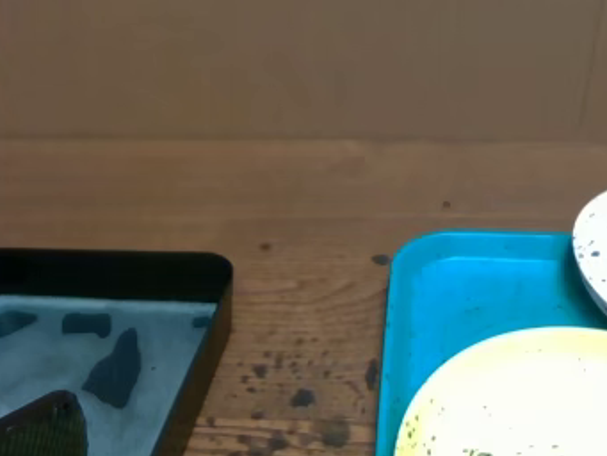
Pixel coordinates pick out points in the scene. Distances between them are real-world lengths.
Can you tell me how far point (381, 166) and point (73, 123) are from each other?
0.351 meters

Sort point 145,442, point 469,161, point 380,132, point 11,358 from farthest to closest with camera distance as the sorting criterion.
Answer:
point 380,132, point 469,161, point 11,358, point 145,442

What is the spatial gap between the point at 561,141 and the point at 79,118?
1.706 ft

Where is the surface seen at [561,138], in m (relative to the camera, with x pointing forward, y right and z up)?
(0.575, 0.269, 0.094)

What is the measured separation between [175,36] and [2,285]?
31.3 centimetres

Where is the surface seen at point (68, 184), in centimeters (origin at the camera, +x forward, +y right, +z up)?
(56.5, -21.7, 4.1)

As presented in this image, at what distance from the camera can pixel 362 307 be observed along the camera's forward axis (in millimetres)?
375

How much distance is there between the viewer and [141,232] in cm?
47.7

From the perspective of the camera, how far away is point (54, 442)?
91mm

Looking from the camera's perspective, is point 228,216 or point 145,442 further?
point 228,216

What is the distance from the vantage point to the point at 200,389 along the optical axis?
0.310m

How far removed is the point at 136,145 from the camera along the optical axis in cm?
63.9

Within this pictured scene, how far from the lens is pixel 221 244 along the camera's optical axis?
45.2 cm

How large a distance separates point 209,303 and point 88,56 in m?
0.373

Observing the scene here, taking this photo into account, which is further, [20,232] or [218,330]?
[20,232]

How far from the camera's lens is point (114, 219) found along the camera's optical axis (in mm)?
498

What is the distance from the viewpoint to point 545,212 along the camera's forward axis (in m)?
0.458

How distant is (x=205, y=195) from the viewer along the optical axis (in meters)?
0.525

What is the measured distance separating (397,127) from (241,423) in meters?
0.384

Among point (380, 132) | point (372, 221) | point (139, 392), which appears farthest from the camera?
point (380, 132)

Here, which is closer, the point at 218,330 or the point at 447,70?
the point at 218,330

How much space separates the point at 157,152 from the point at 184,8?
146 mm

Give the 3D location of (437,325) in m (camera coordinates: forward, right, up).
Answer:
(0.349, 0.082, -0.059)
